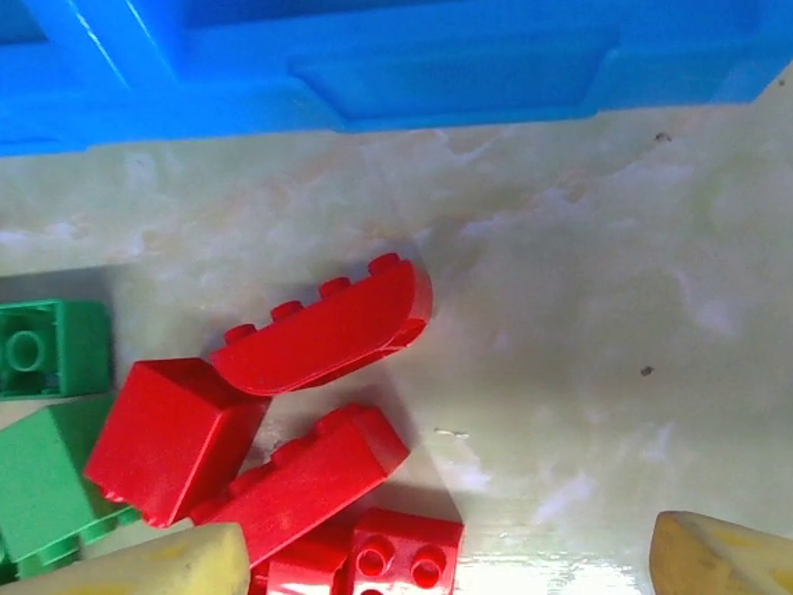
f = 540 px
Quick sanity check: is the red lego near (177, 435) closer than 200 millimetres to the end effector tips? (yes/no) Yes
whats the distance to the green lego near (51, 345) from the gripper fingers The green lego near (51, 345) lies roughly 15.4 centimetres from the fingertips.
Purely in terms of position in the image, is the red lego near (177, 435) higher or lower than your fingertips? The red lego near (177, 435) is higher in the image.
